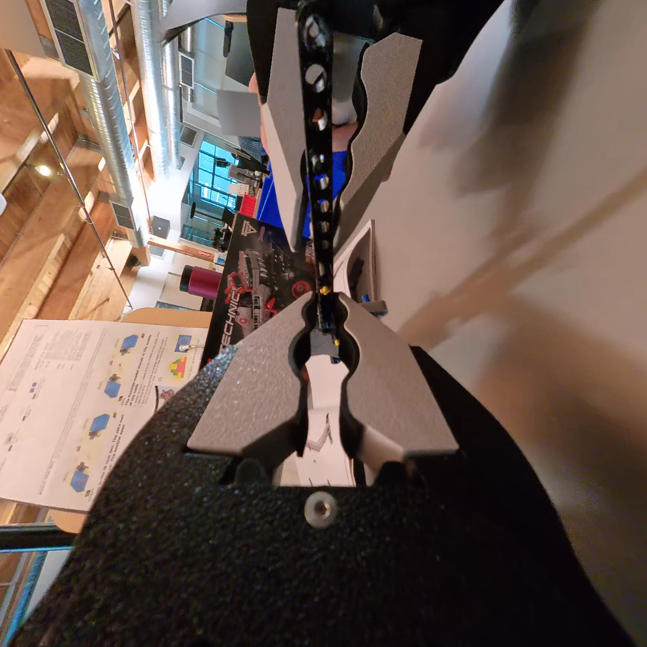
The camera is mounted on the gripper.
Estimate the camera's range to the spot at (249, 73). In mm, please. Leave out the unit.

4337

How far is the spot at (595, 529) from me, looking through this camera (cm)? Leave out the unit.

9.4

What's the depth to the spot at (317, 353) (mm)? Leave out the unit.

144

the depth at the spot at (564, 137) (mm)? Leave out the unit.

133

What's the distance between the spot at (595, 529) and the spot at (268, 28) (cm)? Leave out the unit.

23.4

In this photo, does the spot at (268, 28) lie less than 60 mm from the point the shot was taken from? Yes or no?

No.

